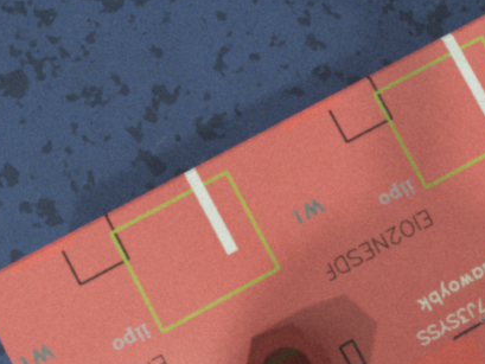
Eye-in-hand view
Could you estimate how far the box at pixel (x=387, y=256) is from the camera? about 0.132 meters
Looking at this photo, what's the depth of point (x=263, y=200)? about 0.134 meters
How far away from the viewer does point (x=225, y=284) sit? about 0.133 meters
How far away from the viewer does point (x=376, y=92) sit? about 0.136 meters
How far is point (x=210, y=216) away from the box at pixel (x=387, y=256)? about 0.038 meters
